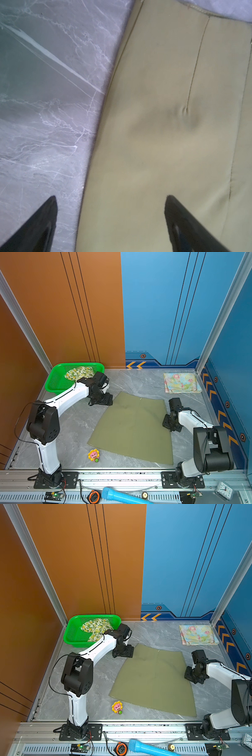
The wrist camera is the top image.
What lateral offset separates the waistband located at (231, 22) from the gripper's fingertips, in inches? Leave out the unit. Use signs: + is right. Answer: 5.9
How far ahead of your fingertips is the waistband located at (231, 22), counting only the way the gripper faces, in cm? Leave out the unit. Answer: 14.2
